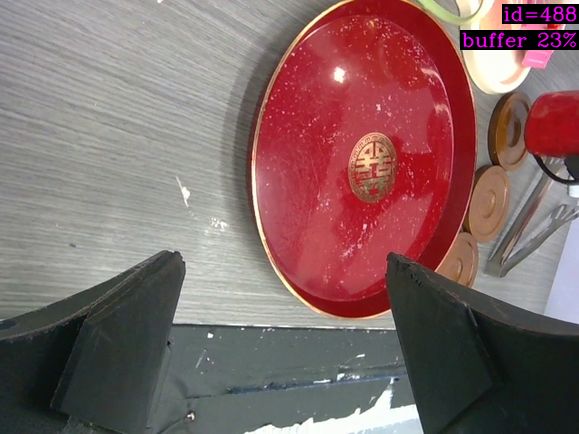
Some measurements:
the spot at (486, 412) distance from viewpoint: 7.8 cm
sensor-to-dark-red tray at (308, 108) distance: 30.1 cm
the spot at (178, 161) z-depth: 25.3 cm
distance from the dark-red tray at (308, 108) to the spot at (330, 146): 4.1 cm
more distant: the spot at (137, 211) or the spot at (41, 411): the spot at (137, 211)
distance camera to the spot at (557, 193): 64.1 cm
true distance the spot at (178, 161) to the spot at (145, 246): 6.5 cm
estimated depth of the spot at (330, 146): 32.2 cm
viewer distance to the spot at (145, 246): 25.1 cm
